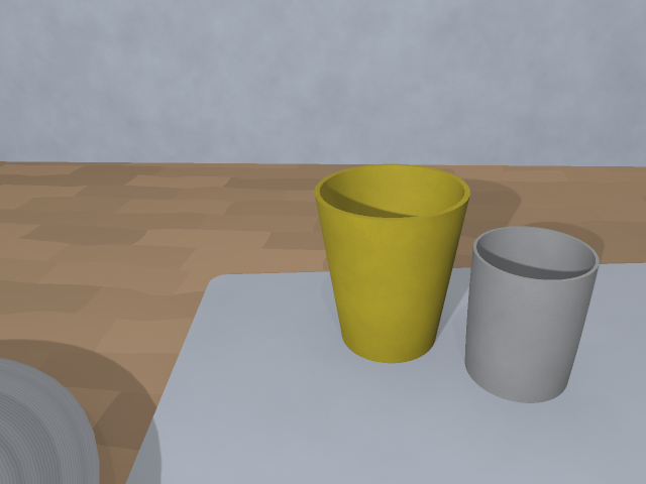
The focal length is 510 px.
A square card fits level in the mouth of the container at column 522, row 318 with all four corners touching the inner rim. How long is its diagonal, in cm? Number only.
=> 5.7
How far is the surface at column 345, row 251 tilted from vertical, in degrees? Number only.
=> 7
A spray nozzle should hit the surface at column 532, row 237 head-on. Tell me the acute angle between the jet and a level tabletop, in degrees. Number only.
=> 0
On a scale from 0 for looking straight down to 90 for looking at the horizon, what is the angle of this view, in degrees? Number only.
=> 63
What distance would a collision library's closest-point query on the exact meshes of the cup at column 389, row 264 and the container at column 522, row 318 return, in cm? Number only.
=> 0.9
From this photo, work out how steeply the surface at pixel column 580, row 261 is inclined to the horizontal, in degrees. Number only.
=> 90
